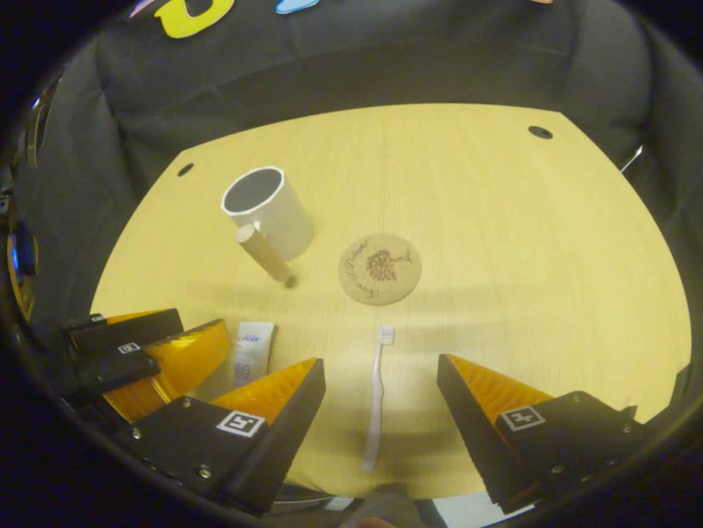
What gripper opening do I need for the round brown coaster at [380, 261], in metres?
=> 0.079
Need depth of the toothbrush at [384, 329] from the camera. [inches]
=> 8.3
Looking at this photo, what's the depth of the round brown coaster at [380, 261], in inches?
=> 9.8
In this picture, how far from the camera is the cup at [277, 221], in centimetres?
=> 22.0
